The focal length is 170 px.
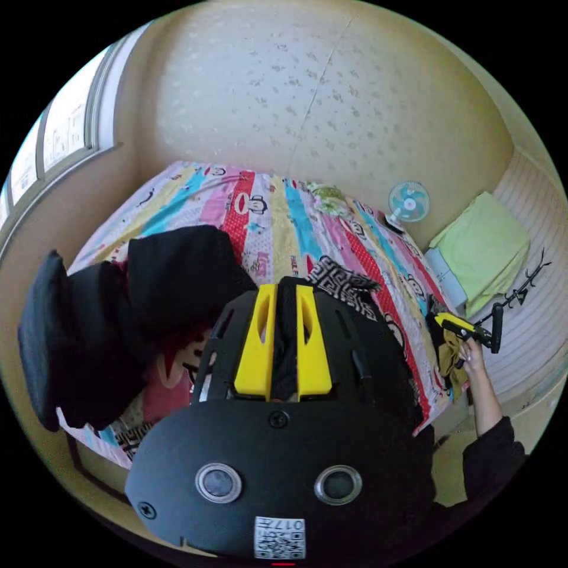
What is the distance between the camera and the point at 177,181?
0.741 metres

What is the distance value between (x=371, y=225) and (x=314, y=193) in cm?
48.9

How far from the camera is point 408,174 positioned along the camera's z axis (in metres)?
1.071

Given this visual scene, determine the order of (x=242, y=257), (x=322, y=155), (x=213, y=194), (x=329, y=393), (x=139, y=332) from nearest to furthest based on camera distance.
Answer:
(x=329, y=393) < (x=139, y=332) < (x=242, y=257) < (x=213, y=194) < (x=322, y=155)

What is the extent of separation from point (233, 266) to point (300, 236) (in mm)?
404

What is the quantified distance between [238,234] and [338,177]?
3.657 ft

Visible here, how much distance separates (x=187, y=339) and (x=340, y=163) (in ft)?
4.953

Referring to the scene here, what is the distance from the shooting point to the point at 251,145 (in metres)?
0.954

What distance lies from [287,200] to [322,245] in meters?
0.407

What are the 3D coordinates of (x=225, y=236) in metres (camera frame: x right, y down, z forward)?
(-0.195, -0.168, 0.496)

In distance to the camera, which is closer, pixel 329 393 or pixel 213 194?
pixel 329 393

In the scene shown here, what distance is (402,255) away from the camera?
99.2cm

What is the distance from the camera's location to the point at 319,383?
0.209 ft

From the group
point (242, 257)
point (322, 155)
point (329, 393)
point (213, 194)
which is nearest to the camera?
point (329, 393)

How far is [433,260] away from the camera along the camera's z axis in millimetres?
1609

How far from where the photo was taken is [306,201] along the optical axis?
98.6 centimetres

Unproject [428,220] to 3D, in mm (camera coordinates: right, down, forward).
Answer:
(1617, -788, 1403)

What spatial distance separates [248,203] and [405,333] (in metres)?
0.948

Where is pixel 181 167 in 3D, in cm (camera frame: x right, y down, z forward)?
(-76.8, -89.2, 87.7)

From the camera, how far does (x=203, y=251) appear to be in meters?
0.396

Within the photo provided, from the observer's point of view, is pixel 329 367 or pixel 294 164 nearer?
pixel 329 367

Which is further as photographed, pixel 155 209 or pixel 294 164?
pixel 294 164

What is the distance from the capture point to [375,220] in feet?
3.937
